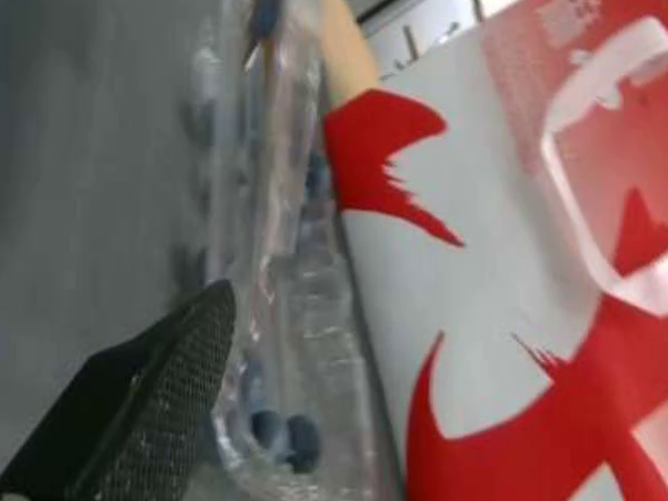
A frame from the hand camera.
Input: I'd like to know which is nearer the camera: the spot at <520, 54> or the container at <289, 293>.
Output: container at <289, 293>
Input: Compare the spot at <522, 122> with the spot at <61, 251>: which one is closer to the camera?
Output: spot at <61, 251>
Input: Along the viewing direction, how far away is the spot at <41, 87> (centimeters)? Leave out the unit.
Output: 16.6
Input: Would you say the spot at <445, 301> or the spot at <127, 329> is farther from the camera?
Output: spot at <445, 301>
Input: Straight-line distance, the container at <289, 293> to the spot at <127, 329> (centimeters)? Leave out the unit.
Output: 11.3
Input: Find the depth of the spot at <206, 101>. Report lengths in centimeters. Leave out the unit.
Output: 25.9
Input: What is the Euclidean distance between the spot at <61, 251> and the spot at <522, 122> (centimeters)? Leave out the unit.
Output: 29.5
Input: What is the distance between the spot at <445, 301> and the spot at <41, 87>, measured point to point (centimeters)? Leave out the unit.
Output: 25.8
